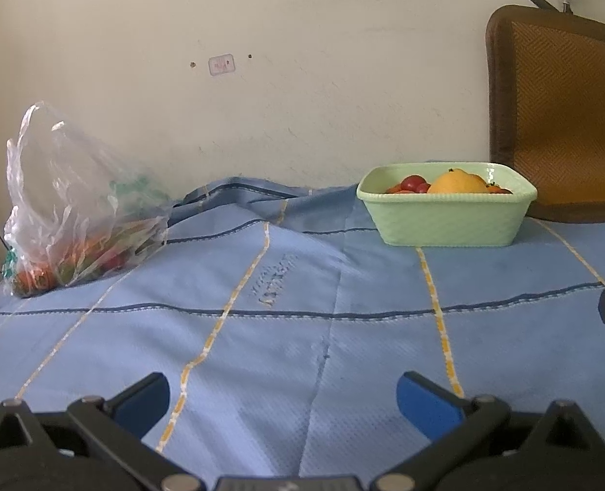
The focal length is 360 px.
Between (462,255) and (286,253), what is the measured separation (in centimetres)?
16.6

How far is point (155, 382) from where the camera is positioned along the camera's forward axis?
0.362 ft

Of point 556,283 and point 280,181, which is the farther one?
point 280,181

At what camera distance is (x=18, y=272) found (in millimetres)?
367

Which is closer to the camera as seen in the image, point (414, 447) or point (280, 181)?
point (414, 447)

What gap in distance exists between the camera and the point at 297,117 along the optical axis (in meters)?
0.463

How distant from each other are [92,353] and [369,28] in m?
0.471

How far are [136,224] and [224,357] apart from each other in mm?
271

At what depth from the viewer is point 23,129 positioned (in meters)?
0.300

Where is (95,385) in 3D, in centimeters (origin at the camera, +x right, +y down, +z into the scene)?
(-14.7, 9.5, 21.2)

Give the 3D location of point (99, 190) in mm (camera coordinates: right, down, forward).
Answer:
(-252, -75, 401)

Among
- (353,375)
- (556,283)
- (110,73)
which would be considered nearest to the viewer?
(353,375)

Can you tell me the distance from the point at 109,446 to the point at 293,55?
46.5 centimetres

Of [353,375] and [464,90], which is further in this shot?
[464,90]

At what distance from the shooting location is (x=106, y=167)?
1.322 ft

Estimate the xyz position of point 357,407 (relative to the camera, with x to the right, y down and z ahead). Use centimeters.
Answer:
(2.9, 8.2, 17.0)

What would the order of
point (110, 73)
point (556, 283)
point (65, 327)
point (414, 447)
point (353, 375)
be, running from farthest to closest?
point (110, 73) > point (65, 327) > point (556, 283) > point (353, 375) > point (414, 447)

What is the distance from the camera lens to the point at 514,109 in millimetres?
406

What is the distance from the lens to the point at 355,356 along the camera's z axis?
0.209m

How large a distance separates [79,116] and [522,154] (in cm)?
65.1

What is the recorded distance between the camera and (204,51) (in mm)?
424

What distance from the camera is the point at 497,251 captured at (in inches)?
11.65

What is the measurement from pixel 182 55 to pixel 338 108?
0.222 meters
